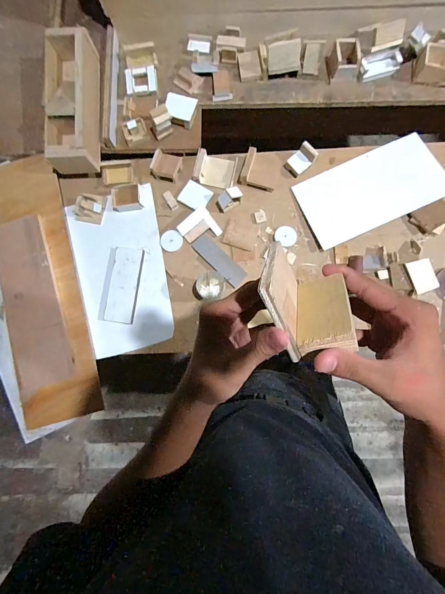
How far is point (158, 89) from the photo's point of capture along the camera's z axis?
763mm

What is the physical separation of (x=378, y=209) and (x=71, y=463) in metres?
1.634

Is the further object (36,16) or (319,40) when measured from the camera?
(36,16)

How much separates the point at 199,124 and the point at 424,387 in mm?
794

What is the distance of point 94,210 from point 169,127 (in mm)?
286

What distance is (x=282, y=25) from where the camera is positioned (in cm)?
74.1

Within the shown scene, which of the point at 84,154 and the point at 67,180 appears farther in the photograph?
the point at 67,180

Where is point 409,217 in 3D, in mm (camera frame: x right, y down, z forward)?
(462, -197, 707)

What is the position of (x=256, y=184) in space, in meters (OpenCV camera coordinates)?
(0.089, -0.290, 0.743)

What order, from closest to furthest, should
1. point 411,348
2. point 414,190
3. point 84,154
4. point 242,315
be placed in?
point 411,348 → point 242,315 → point 84,154 → point 414,190

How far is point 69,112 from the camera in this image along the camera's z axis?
0.688 meters

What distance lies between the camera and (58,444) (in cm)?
136.4

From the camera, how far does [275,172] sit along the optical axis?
0.750 meters

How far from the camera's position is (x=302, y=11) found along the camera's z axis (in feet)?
2.359

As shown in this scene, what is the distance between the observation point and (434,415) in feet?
0.709

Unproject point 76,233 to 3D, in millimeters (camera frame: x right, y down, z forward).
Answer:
(-375, -164, 737)

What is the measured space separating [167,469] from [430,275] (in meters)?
0.708

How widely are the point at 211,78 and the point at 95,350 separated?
2.511ft

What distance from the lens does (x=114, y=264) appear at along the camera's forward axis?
722mm

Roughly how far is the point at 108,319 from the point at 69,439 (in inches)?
39.76

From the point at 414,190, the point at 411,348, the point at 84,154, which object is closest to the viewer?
the point at 411,348

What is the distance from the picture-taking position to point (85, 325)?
2.312 feet

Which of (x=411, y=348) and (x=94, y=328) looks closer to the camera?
(x=411, y=348)
